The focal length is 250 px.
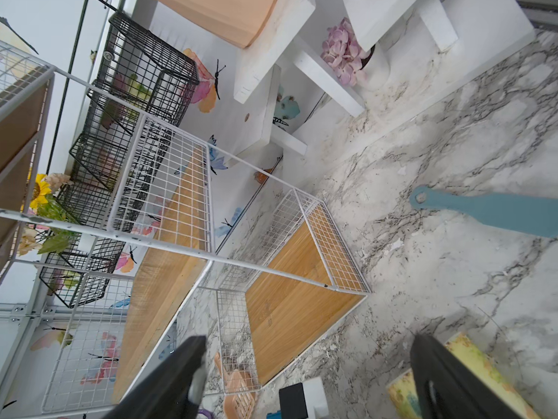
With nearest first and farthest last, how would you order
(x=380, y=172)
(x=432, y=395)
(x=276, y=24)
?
(x=432, y=395), (x=276, y=24), (x=380, y=172)

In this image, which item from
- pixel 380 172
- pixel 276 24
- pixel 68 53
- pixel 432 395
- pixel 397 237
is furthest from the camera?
pixel 68 53

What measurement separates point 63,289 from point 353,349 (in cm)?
86.5

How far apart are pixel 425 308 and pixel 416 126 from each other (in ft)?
0.82

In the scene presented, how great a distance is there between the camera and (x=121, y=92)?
0.50 m

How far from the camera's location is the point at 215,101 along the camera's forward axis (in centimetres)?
58.9

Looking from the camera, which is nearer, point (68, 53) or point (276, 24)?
point (276, 24)

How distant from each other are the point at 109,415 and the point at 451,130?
1.345ft

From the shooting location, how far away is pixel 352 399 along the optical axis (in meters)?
0.34

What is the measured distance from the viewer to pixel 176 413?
0.281ft

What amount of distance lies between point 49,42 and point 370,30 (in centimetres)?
51.4

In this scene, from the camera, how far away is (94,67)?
472mm

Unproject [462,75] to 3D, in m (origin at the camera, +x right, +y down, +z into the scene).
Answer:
(0.252, -0.171, 0.319)

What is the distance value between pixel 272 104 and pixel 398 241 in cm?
30.0

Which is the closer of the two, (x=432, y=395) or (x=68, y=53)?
(x=432, y=395)

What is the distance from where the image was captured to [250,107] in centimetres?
49.7

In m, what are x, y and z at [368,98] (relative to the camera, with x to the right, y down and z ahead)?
(0.167, -0.190, 0.446)

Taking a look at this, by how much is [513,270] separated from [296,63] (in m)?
0.37

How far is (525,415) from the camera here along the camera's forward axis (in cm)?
18.7

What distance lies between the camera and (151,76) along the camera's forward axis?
1.633ft

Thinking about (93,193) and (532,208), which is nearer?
(532,208)

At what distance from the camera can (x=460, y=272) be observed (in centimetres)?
27.3

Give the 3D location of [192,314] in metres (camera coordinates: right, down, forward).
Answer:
(-0.281, 0.324, 0.852)
